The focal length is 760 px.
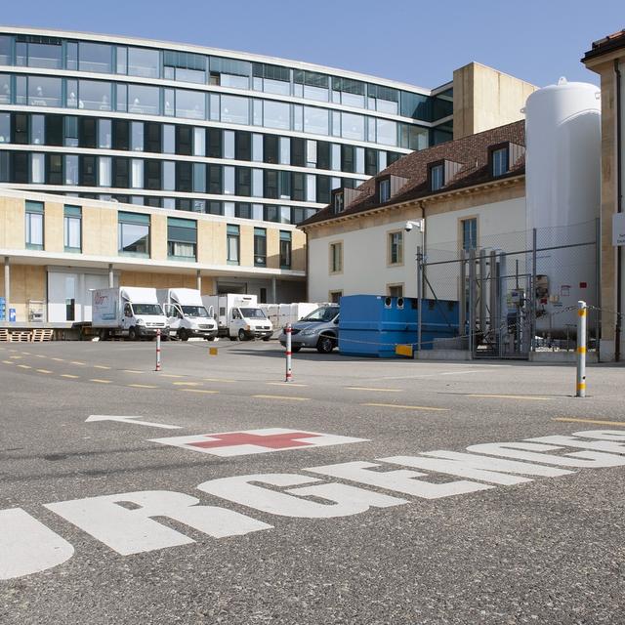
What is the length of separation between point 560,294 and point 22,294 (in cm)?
4026

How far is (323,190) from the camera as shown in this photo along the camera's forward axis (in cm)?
6894

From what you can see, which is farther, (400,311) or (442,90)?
(442,90)

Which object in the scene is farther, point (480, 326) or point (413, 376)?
point (480, 326)

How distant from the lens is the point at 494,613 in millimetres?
2709

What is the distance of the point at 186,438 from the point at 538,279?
1774 centimetres

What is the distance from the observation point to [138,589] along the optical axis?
2979mm

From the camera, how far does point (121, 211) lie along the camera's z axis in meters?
54.2

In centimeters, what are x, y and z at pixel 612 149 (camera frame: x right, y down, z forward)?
(860, -466, 2181)

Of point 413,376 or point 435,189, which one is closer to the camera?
point 413,376

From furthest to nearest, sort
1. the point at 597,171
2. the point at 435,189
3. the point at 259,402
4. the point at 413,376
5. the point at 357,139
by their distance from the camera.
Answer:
the point at 357,139 → the point at 435,189 → the point at 597,171 → the point at 413,376 → the point at 259,402

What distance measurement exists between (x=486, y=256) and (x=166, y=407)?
1548 cm

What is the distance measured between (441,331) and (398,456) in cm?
2150

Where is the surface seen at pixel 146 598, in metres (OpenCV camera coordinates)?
(-0.63, 1.08, 2.89)

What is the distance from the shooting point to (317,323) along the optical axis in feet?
97.9

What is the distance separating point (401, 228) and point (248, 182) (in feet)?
81.8

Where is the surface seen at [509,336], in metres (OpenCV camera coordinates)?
(6.09, 0.74, 23.56)

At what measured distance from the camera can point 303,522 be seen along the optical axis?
12.8 feet

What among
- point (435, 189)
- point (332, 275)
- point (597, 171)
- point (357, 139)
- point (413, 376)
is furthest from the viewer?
point (357, 139)

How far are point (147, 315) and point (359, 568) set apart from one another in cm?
4239

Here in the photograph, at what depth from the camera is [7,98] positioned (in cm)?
5956

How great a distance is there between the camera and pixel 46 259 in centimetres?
5069

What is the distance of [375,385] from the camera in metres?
14.1
